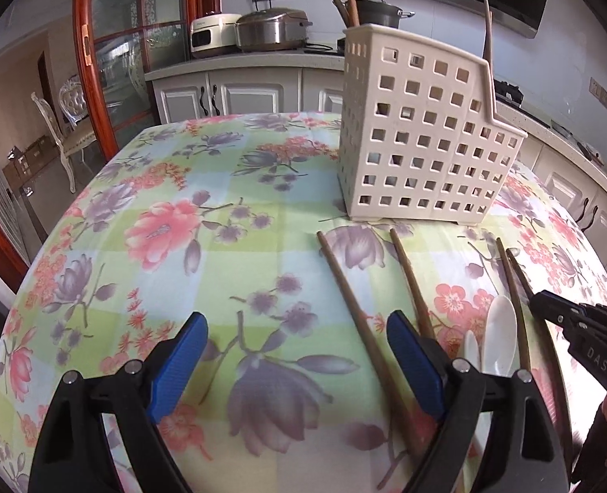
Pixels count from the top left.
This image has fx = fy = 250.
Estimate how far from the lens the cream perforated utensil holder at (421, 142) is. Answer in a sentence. From the viewpoint of this photo, the cream perforated utensil holder at (421, 142) is 152 millimetres away.
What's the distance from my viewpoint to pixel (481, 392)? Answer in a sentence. Relative to the camera, pixel (481, 392) sits at a depth of 54 millimetres.
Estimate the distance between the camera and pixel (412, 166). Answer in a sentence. From where the picture was taken, pixel (412, 166) is about 164 millimetres away.
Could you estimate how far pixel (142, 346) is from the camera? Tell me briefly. The depth of pixel (142, 346) is 125 millimetres.
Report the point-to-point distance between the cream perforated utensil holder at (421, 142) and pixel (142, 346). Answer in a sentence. The cream perforated utensil holder at (421, 142) and pixel (142, 346) are 229 millimetres apart.
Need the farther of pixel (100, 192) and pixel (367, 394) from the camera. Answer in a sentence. Comparing pixel (100, 192) with pixel (367, 394), the object at greater depth is pixel (100, 192).
